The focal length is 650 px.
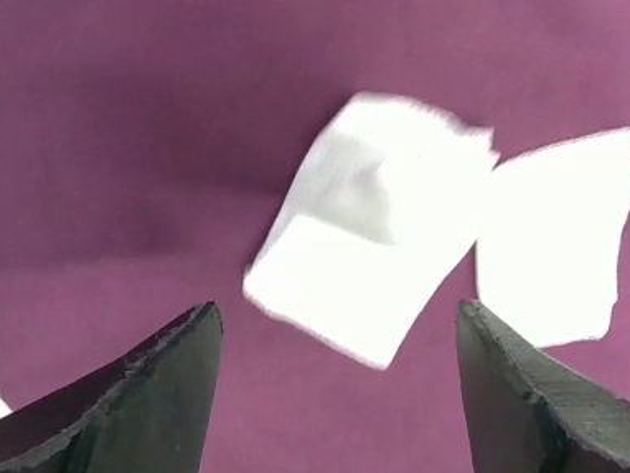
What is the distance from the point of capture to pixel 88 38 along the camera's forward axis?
135mm

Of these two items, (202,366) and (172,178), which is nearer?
(202,366)

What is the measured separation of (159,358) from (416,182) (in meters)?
0.09

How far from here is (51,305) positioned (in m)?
0.17

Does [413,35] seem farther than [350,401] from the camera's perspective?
No

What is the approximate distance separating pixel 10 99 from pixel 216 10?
4.7 cm

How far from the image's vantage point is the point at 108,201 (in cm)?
15.8

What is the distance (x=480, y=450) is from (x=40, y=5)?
4.78 inches

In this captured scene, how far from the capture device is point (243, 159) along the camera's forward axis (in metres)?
0.16

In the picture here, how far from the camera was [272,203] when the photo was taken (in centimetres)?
16.6

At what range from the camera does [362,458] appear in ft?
0.78

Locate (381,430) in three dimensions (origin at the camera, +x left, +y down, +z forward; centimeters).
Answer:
(-2.4, 6.9, 23.0)

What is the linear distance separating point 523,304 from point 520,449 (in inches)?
4.72

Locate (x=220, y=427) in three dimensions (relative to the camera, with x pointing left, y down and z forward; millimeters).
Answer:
(30, 61, 211)

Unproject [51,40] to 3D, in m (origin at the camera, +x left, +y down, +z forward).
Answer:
(0.053, -0.040, 0.134)

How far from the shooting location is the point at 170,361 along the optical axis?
0.368 feet

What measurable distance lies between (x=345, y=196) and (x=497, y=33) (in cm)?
5.6

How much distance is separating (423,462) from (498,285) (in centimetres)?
8.7

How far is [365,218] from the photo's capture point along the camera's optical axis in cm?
17.3

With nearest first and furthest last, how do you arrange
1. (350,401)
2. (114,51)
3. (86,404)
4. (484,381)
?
(86,404)
(484,381)
(114,51)
(350,401)

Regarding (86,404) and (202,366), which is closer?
(86,404)

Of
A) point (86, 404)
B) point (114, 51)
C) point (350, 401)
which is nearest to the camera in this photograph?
point (86, 404)

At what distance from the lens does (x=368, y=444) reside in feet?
0.76
